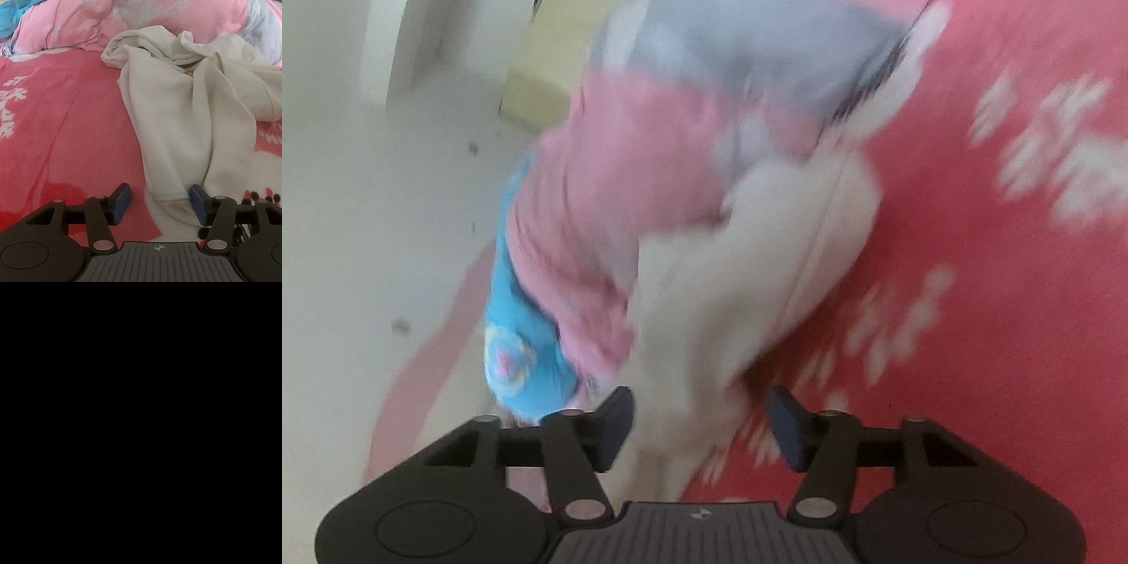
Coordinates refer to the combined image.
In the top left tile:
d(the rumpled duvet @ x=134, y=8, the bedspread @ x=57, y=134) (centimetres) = 30.7
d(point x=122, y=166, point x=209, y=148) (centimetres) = 8.2
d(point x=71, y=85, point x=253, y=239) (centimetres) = 28.8
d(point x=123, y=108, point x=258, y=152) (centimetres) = 17.9
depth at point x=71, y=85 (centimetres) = 27.2
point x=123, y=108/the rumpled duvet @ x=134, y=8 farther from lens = rumpled duvet @ x=134, y=8
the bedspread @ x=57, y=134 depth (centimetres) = 19.6
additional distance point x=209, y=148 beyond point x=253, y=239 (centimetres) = 11.1
